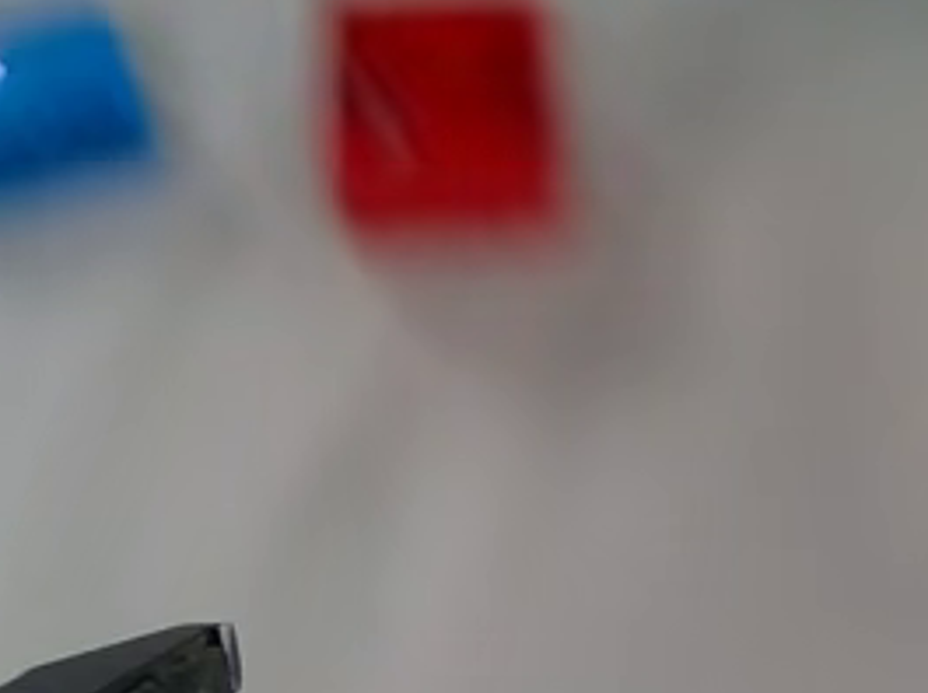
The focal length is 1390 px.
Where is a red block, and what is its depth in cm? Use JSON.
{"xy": [439, 117], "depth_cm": 19.9}
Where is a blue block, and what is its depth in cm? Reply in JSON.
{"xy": [12, 99], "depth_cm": 19.4}
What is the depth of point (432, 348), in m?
0.197
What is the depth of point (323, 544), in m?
0.181
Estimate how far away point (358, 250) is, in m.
0.204
